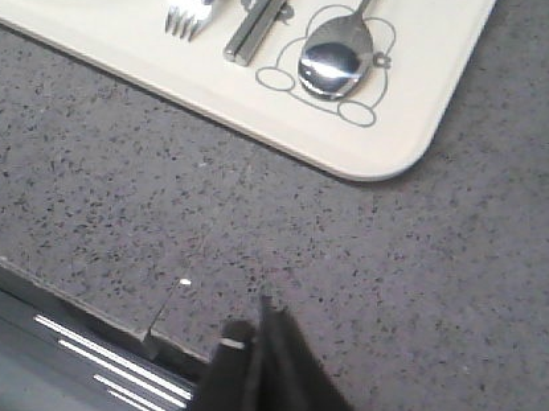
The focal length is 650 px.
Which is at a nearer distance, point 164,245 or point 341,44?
point 164,245

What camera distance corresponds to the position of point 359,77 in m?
0.341

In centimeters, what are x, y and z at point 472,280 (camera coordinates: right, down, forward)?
(8.9, 3.4, 29.9)

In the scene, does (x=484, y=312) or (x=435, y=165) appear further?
(x=435, y=165)

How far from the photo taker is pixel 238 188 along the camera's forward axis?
31.4 cm

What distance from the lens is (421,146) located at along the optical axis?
315 mm

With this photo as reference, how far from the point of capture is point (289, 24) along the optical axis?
14.23 inches

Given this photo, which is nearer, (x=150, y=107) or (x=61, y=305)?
(x=61, y=305)

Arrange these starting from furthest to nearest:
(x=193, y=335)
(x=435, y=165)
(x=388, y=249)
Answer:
(x=435, y=165), (x=388, y=249), (x=193, y=335)

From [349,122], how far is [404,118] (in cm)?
2.8

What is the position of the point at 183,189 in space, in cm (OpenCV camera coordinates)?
(-4.4, -0.8, 31.2)

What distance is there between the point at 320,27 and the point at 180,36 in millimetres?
76

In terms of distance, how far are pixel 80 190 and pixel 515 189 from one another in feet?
0.688

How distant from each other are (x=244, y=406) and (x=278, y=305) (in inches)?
8.13

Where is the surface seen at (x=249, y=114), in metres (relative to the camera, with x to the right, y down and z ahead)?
(-0.013, -0.047, 0.332)

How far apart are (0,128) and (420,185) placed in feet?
0.686

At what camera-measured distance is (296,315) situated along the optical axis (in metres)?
0.289

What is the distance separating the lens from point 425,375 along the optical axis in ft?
0.919

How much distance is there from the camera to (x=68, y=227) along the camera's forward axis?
30.0cm

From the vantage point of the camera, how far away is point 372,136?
0.329m

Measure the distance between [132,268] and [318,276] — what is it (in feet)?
0.275

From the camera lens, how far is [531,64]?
35.6cm

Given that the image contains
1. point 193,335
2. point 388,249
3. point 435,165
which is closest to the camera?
point 193,335
